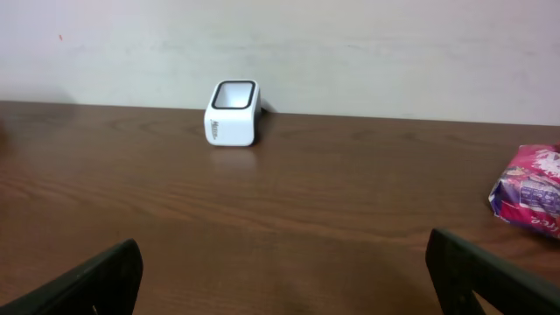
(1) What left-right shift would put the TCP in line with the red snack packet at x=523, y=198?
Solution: 26.3 cm to the right.
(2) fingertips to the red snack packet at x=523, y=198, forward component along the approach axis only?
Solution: 18.6 cm.
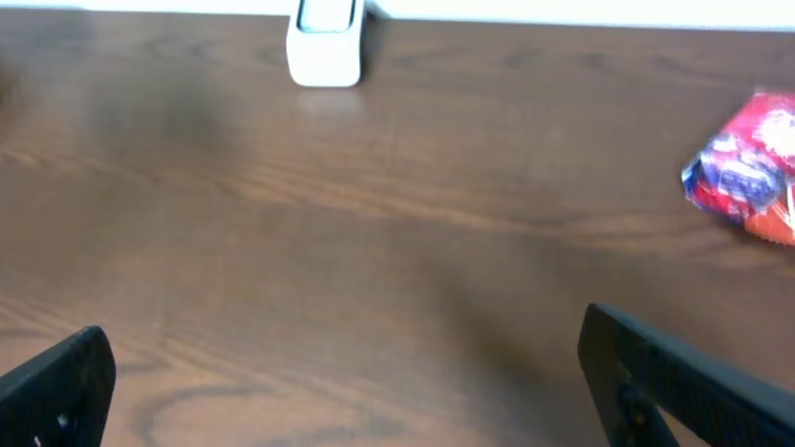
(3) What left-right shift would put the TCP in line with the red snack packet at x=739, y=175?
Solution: 32.4 cm to the right.
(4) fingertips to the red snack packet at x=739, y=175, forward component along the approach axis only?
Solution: 26.9 cm.
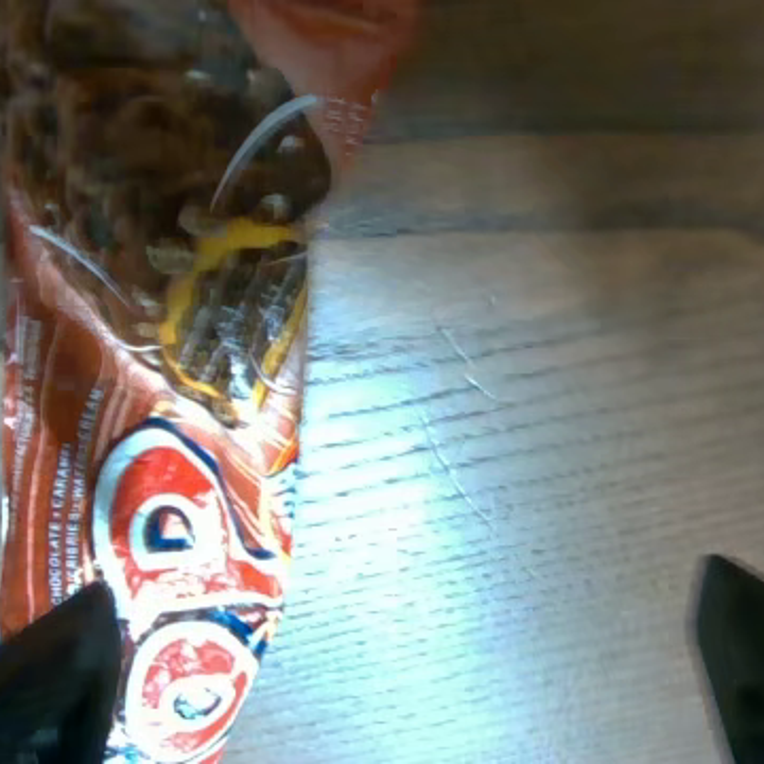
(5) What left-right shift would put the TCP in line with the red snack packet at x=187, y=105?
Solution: 2.1 cm to the left.
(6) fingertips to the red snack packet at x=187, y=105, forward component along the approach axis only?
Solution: 0.6 cm.
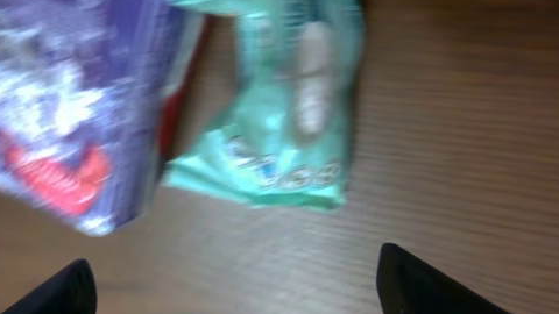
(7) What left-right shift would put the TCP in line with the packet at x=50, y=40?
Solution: 6.7 cm to the left.
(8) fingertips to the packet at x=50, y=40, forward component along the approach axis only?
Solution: 7.5 cm.
